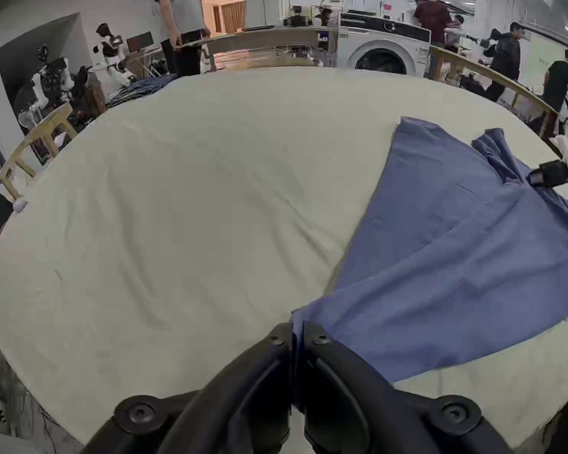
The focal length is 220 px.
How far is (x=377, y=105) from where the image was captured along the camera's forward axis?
0.429 metres

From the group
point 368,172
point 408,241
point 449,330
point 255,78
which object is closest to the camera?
point 449,330

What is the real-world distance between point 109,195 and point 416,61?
161.8 cm

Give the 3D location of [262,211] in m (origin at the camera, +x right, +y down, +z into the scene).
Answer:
(-0.023, -0.016, 0.229)

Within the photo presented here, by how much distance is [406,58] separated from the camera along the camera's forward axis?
3.100 ft

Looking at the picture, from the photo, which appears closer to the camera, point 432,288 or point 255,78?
point 432,288

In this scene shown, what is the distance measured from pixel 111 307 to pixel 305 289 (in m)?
0.194

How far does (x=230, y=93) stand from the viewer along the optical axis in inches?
20.04

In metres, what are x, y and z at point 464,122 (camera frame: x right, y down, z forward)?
(0.487, -0.287, 0.412)

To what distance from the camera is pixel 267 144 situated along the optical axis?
312 millimetres

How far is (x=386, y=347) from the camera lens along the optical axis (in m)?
0.138

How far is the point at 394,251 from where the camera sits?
188mm

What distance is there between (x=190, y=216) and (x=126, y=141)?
0.338 m

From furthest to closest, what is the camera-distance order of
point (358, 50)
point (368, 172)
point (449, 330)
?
1. point (358, 50)
2. point (368, 172)
3. point (449, 330)

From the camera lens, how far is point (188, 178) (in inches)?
10.79

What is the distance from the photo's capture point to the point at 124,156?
1.110 ft

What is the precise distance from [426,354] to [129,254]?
11.92 inches

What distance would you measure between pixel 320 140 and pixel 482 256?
0.271 meters

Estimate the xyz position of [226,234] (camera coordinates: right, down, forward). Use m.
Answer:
(-0.057, 0.007, 0.213)

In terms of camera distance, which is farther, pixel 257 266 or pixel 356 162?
pixel 356 162

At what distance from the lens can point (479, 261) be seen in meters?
0.166

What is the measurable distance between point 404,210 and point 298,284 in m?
0.140

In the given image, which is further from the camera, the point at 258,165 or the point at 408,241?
the point at 258,165
